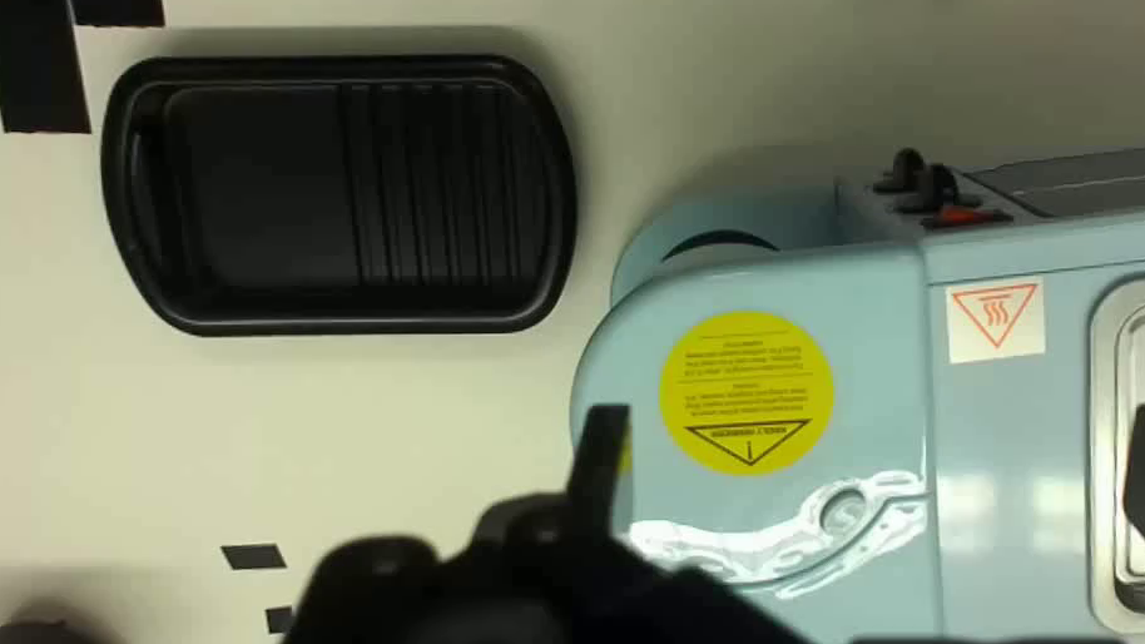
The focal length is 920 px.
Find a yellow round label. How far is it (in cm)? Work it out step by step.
Location: (747, 392)
Endpoints: (659, 393), (834, 393)
Span in the image = 834 - 659 = 175 px
Real span ≈ 6.5 cm
Depth = focal length × real span / span in the image = 920 × 6.5 / 175 = 34.2 cm
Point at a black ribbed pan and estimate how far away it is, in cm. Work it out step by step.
Location: (340, 197)
Endpoints: (104, 197), (575, 193)
Span in the image = √((575 - 104)² + (197 - 193)²) = 471 px
Real span ≈ 26.5 cm
Depth = focal length × real span / span in the image = 920 × 26.5 / 471 = 51.8 cm
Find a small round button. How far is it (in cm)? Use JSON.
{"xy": [843, 510], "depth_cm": 35.5}
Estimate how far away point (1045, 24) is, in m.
0.504
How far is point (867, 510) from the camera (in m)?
0.355
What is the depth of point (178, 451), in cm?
59.1
